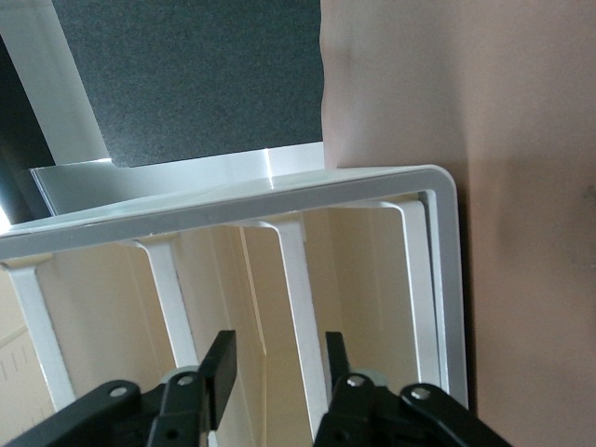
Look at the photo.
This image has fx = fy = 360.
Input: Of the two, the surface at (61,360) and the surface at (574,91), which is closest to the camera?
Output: surface at (574,91)
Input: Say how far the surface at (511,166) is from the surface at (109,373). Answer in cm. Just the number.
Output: 25.2
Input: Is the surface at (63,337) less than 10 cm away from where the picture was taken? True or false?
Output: false
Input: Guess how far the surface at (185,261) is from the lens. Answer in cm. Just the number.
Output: 19.6
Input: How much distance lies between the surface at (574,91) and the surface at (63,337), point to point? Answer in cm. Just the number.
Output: 24.6
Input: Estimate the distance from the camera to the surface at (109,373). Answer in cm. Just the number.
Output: 22.7
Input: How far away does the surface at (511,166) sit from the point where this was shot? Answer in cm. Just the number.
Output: 14.6
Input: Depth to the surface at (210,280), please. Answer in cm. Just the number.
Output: 23.9
